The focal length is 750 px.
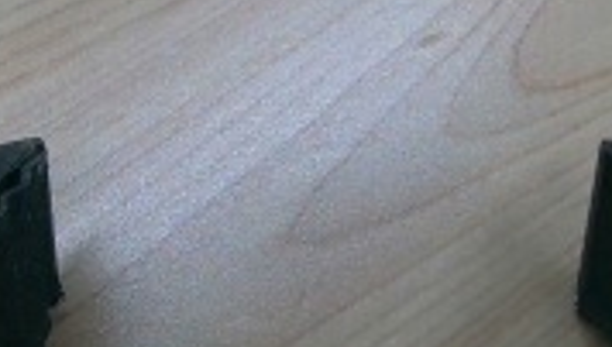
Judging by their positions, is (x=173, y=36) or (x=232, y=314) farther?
(x=173, y=36)

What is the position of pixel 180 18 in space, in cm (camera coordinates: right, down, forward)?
(-2.2, -2.6, 12.5)

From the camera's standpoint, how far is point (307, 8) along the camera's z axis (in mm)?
128

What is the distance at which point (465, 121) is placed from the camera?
11.9 centimetres

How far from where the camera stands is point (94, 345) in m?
0.099

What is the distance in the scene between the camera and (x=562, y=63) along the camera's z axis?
12.6cm

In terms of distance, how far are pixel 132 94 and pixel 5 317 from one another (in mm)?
52

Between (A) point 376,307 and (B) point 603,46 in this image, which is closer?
(A) point 376,307

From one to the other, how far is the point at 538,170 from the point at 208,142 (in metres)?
0.050

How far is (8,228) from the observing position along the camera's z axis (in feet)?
0.243

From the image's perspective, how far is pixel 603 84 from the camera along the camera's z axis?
12.4cm

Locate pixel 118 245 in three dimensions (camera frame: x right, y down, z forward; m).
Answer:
(-0.027, 0.010, 0.106)

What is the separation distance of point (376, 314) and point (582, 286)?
0.028 m

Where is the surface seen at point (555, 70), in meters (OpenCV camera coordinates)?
(0.040, -0.017, 0.125)

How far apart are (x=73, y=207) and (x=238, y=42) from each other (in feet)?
0.127

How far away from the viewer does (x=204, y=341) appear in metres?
0.101

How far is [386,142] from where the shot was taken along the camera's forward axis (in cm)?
11.7

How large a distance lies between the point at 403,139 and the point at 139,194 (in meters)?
0.041

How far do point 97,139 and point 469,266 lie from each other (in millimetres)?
58

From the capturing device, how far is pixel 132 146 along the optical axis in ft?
0.372

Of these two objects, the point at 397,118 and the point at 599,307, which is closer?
the point at 599,307
